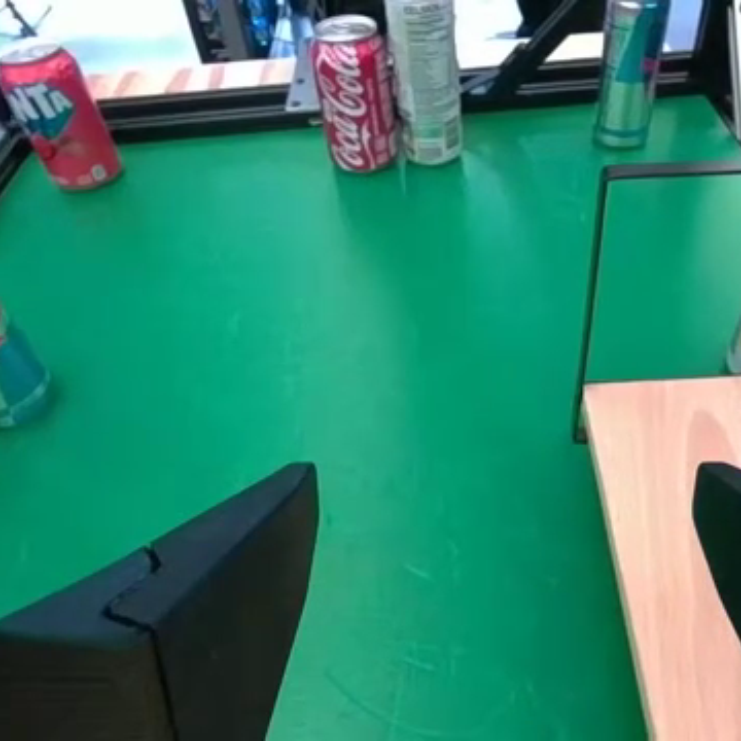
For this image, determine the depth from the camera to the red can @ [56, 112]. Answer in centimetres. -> 58.5
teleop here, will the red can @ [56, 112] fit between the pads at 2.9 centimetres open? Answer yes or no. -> no
